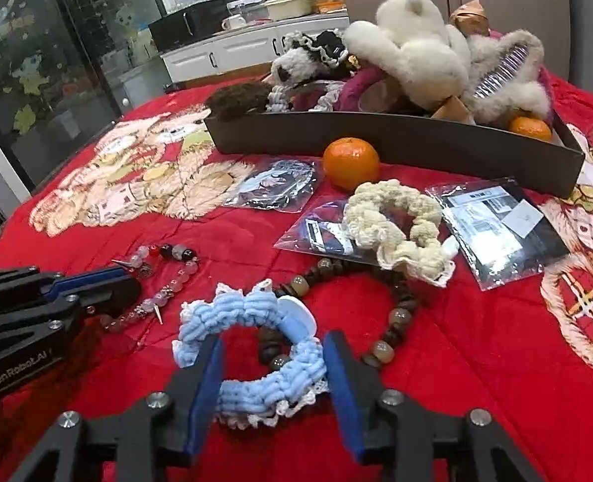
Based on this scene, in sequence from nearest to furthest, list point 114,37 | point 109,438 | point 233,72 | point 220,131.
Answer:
point 109,438 → point 220,131 → point 233,72 → point 114,37

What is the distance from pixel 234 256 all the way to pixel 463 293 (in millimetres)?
128

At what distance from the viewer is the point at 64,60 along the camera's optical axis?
1151 millimetres

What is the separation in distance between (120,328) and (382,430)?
15.5 cm

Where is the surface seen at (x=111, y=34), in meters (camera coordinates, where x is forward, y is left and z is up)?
(1.381, 1.167, 1.395)

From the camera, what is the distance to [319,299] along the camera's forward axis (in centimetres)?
14.6

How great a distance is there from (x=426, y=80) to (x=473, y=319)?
0.152 m

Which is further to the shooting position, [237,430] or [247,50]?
[247,50]

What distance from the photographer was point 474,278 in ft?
0.430

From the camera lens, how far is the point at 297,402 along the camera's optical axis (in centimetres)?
9.9

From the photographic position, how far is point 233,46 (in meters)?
1.547

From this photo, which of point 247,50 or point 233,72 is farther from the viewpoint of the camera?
point 247,50

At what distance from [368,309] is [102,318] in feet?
0.519

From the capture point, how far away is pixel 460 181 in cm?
18.8

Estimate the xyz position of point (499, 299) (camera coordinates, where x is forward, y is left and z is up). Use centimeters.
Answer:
(12.3, -9.9, -2.6)

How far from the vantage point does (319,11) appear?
4.551 ft

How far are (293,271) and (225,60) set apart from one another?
75.44 inches

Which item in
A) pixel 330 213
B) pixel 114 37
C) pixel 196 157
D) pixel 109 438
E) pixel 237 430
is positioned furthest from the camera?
pixel 114 37

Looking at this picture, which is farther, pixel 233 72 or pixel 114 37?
pixel 114 37

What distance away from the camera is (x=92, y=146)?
0.440 metres

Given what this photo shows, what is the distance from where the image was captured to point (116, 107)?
157.2 centimetres

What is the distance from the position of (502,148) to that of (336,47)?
0.172 metres

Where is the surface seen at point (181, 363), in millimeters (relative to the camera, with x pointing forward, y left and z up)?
(111, 47, -50)
